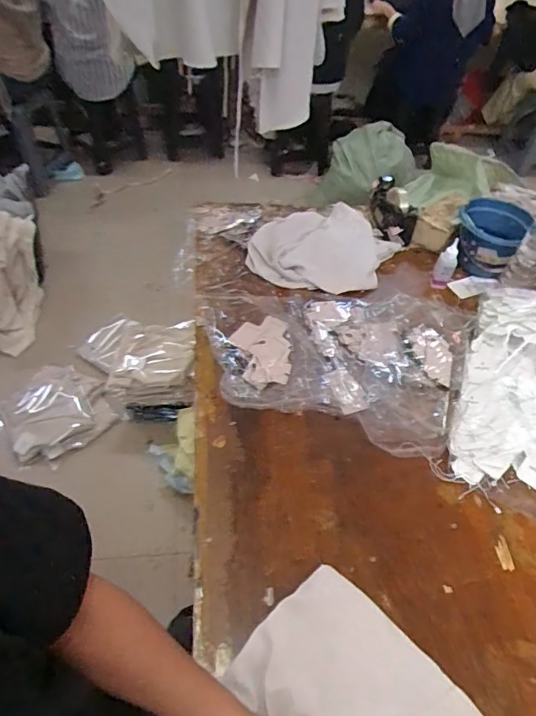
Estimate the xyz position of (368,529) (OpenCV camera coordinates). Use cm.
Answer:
(16.1, 27.4, 76.3)

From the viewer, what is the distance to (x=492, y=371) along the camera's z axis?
3.051ft

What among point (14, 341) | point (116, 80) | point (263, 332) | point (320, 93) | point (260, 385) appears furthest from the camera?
point (320, 93)

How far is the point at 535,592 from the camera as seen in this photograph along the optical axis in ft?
2.372

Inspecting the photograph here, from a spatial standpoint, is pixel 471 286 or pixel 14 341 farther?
pixel 14 341

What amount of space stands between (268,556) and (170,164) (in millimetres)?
2303

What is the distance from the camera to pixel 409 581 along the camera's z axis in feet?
2.346

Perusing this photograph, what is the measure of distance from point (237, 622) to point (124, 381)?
1.013 meters

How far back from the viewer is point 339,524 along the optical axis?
0.768 metres

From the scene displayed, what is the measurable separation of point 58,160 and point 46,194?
0.176 m

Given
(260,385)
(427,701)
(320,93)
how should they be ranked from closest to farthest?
1. (427,701)
2. (260,385)
3. (320,93)

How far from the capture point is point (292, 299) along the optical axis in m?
1.100

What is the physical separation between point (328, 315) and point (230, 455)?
0.408 metres

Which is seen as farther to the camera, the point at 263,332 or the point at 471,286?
the point at 471,286

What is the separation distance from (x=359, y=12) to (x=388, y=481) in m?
2.439

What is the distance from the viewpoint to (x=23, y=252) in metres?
1.755

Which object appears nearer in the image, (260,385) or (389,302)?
(260,385)

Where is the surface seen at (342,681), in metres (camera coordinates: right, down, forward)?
(0.094, 0.408, 0.603)

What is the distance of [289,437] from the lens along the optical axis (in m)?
0.861

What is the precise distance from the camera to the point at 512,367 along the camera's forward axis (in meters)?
0.934

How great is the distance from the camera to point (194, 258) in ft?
3.757

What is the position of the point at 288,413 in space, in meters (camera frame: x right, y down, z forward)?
(0.037, 0.104, 0.886)

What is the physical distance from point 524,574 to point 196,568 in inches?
19.97
